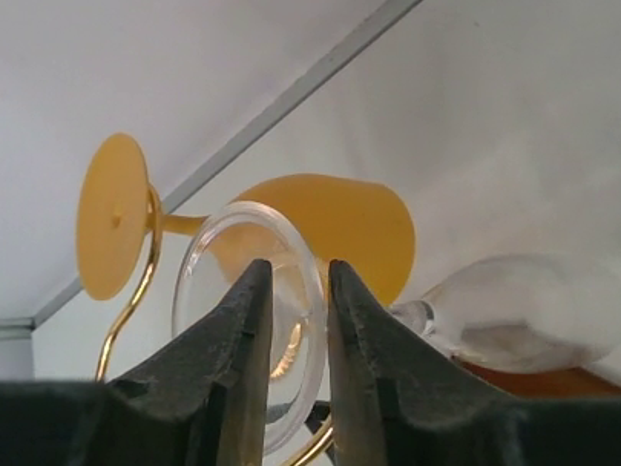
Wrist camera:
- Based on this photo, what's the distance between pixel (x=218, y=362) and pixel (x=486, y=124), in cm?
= 38.1
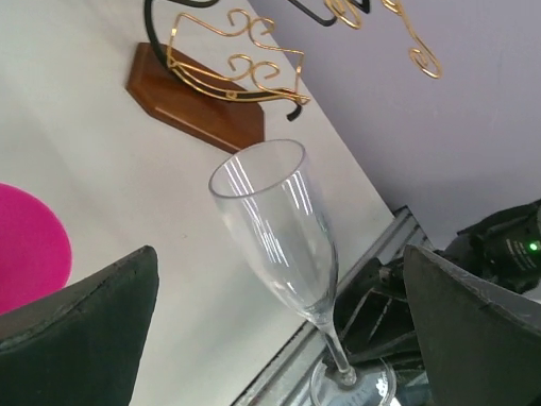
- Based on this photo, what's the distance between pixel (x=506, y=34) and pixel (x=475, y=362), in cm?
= 72.4
